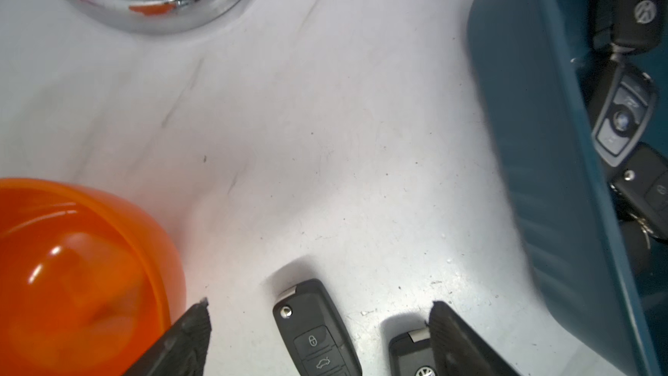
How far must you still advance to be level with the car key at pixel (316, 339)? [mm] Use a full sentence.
Depth-wise, along the approach, the car key at pixel (316, 339) lies in front of the fingers by 27 mm.

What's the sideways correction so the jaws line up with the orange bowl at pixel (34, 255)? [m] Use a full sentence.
The side-to-side move that centers the gripper on the orange bowl at pixel (34, 255) is 0.140 m left.

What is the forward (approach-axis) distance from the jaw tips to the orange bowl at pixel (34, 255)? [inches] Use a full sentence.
The approach-axis offset between the TCP and the orange bowl at pixel (34, 255) is 1.4 in.

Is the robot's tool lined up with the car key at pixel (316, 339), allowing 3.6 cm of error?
no

